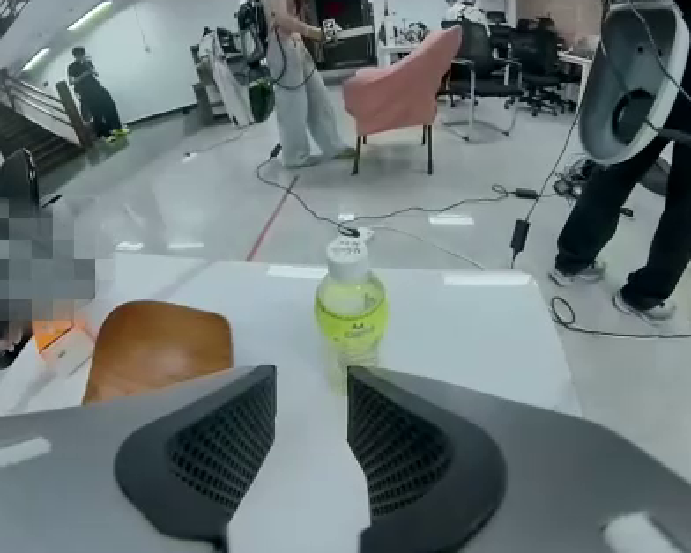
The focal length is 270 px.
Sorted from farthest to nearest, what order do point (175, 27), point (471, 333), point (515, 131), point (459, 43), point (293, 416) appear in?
point (175, 27) → point (515, 131) → point (459, 43) → point (471, 333) → point (293, 416)

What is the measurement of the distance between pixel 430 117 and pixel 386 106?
284mm

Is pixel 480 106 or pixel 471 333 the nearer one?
pixel 471 333

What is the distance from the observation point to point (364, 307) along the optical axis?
0.199 metres

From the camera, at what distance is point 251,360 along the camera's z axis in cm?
37.1

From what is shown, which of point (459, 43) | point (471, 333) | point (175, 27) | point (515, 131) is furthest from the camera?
point (175, 27)

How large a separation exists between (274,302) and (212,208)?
4.577 feet

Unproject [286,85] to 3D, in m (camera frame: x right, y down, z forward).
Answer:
(-0.345, -1.184, 1.367)

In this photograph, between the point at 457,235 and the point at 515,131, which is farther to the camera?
the point at 515,131

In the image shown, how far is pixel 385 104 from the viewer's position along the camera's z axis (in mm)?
1338

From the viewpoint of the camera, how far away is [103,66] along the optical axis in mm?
2793

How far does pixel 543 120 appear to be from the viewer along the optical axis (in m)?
2.338

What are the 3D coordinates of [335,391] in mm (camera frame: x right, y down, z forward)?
(-10, 148, 337)

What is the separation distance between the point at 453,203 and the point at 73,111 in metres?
5.463

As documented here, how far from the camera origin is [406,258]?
1.099 m

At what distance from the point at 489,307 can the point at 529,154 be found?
203.0cm

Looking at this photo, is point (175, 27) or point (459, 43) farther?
point (175, 27)

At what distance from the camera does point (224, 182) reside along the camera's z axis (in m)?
1.796

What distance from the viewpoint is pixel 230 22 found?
2.550 metres

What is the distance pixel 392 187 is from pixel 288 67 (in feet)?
3.240

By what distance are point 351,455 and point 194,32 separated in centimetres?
503.8

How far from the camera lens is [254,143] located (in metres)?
2.381

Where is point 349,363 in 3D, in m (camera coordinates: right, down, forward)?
(0.005, 0.079, 0.241)
